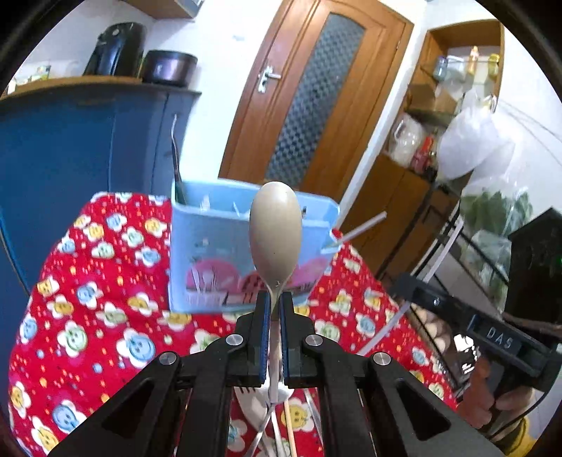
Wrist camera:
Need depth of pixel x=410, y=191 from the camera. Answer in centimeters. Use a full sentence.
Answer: In this image, the depth of pixel x=410, y=191 is roughly 86.6cm.
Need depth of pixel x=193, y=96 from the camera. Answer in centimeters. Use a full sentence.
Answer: In this image, the depth of pixel x=193, y=96 is roughly 102.4cm.
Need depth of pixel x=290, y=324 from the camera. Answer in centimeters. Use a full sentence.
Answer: In this image, the depth of pixel x=290, y=324 is roughly 9.0cm.
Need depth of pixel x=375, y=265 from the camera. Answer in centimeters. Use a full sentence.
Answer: In this image, the depth of pixel x=375, y=265 is roughly 101.0cm.
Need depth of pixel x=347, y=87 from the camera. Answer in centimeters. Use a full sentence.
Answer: In this image, the depth of pixel x=347, y=87 is roughly 105.8cm.
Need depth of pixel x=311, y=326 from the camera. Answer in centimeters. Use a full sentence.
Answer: In this image, the depth of pixel x=311, y=326 is roughly 9.1cm.
